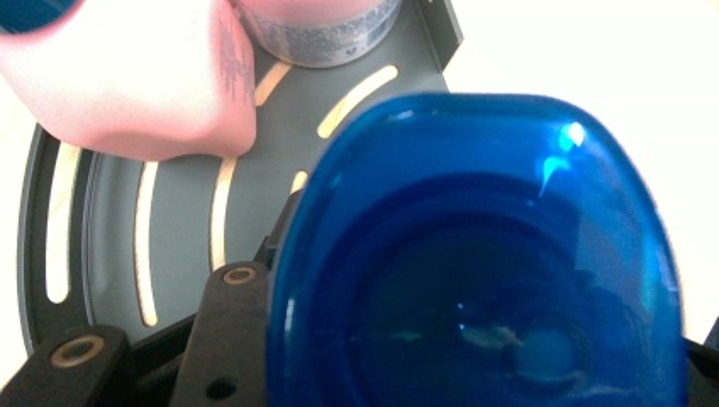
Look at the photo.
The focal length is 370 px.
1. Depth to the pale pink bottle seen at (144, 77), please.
4.3 inches
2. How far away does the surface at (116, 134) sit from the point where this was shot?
5.0 inches
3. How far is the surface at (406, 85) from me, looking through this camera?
8.0 inches
